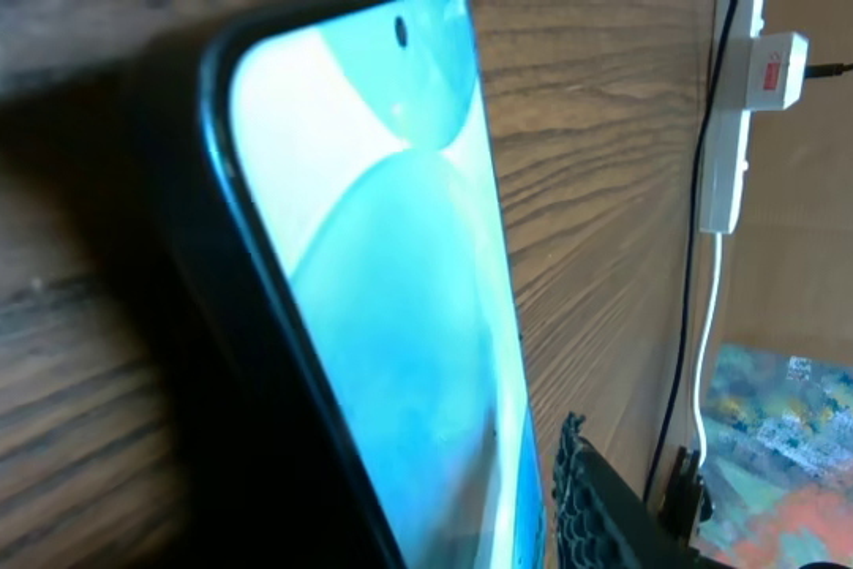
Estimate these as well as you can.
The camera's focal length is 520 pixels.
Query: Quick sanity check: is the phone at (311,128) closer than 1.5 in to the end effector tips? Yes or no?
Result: No.
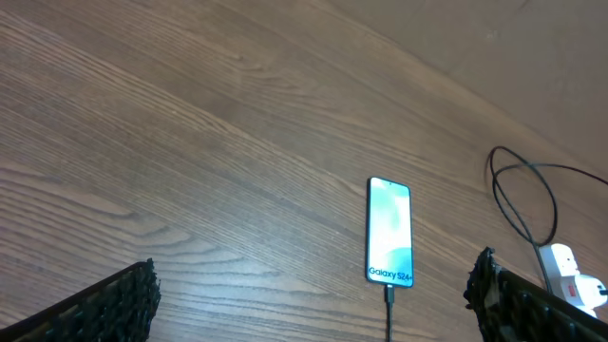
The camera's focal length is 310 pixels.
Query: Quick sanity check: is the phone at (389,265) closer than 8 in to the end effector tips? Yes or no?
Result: No.
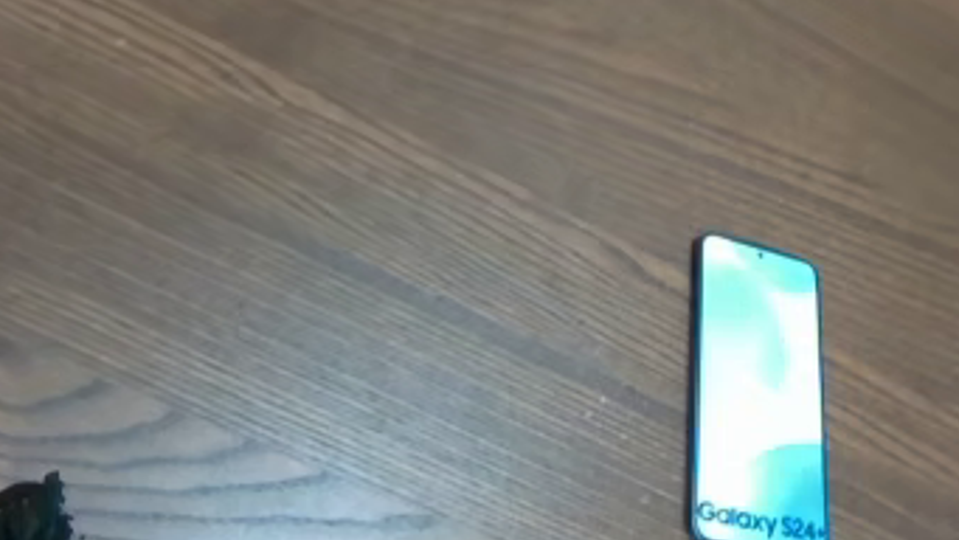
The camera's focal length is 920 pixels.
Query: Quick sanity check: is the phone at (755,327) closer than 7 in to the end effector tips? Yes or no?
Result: No.
